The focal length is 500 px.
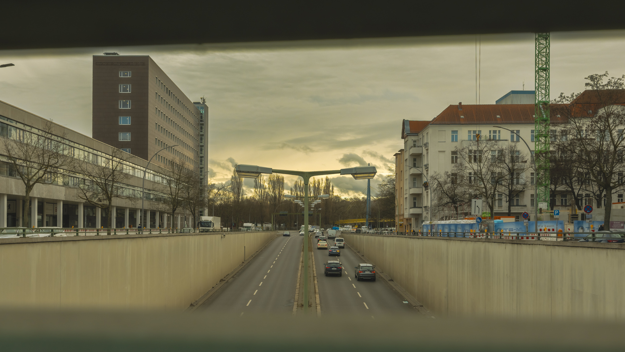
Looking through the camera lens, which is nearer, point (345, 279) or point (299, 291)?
point (299, 291)

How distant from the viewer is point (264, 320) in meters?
2.34

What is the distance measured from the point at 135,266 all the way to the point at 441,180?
45414 mm

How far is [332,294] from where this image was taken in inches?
1484

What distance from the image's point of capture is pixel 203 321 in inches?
92.7

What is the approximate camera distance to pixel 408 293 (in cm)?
3950

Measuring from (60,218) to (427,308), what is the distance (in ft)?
118

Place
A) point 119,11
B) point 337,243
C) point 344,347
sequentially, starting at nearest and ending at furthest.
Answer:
point 344,347 < point 119,11 < point 337,243

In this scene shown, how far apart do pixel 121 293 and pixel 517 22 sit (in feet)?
69.0

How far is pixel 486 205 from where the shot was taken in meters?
59.8

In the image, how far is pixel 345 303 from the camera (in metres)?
33.7

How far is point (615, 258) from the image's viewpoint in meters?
13.0

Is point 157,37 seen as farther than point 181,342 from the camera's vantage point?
Yes

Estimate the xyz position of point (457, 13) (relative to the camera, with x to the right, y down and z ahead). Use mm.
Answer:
(833, -937, 2877)

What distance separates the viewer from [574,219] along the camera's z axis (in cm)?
3569

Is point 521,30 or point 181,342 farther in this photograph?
point 521,30

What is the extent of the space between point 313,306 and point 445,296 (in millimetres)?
8364

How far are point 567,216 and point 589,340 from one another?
2076 inches

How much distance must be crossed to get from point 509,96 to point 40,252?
74.3m

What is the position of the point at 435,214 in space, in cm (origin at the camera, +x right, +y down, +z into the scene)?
(1522, 479, 6159)

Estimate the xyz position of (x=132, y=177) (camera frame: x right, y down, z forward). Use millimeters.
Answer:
(-24000, 220, 66438)

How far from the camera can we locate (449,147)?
6850 cm

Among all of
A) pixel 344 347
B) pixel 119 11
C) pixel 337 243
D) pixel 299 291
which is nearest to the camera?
pixel 344 347
